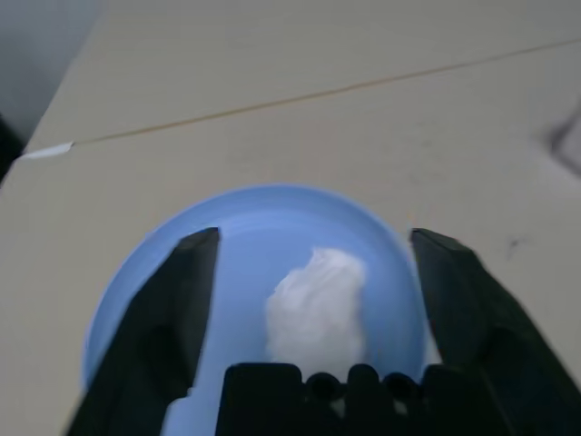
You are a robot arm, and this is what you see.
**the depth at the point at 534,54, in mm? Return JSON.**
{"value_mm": 406}

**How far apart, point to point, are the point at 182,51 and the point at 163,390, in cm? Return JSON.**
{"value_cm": 57.1}

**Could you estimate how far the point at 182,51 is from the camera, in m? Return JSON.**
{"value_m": 0.550}

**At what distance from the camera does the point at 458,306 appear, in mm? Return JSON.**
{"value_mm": 92}

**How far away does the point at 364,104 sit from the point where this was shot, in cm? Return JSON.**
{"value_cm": 38.9}

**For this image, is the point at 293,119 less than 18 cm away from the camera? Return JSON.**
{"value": false}

